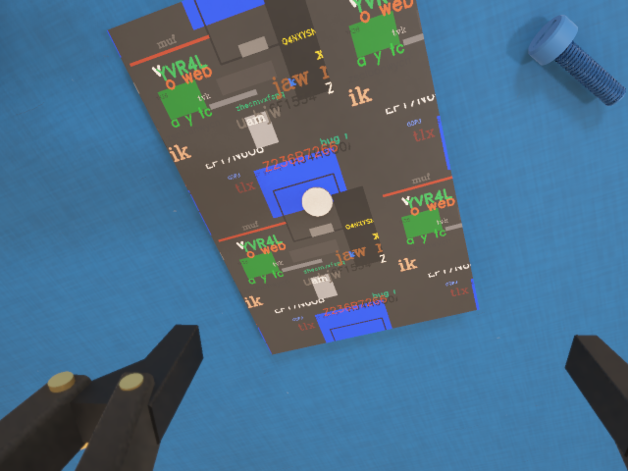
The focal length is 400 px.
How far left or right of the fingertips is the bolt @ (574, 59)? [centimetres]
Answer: 10.5 centimetres to the right, roughly.
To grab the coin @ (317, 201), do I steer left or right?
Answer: The answer is left.
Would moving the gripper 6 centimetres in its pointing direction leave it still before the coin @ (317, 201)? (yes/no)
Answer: Yes
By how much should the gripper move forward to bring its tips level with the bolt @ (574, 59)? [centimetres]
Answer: I'd say 14.0 centimetres.
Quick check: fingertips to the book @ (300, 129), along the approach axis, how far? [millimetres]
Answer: Close to 141 millimetres.
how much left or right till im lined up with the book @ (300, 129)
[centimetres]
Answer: Approximately 3.9 centimetres to the left.
